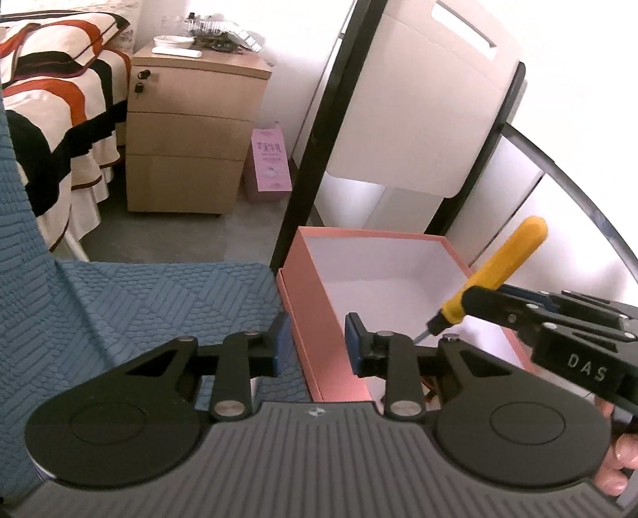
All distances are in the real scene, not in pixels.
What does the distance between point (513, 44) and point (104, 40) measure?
1.05 metres

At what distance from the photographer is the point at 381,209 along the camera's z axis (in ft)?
2.77

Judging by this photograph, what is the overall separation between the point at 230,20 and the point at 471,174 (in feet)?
3.47

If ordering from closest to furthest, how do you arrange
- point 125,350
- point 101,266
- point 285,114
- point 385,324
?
1. point 125,350
2. point 101,266
3. point 385,324
4. point 285,114

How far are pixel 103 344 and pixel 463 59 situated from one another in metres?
0.63

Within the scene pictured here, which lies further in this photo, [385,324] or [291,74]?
[291,74]

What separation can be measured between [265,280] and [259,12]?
1.09 m

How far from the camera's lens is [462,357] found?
85 millimetres

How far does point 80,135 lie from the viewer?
0.47 m

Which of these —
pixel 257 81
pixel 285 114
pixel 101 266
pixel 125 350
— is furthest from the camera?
pixel 285 114

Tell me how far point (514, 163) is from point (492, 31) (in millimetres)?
241

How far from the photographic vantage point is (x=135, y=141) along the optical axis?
740 mm

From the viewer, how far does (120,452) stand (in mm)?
38

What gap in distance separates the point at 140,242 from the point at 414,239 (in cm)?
85.9

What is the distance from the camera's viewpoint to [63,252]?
1.415 ft

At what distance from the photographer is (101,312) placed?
320mm

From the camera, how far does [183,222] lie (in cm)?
101.9

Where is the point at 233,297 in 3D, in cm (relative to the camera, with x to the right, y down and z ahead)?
(-12.3, 6.8, 41.8)

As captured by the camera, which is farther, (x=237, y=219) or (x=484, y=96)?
(x=237, y=219)

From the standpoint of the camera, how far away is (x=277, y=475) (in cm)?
4.1

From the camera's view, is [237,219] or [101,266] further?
[237,219]

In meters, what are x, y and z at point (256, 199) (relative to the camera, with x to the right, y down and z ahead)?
(-0.255, -0.209, 1.202)

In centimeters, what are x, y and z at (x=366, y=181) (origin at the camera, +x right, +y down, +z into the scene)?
(7.1, -10.2, 43.6)
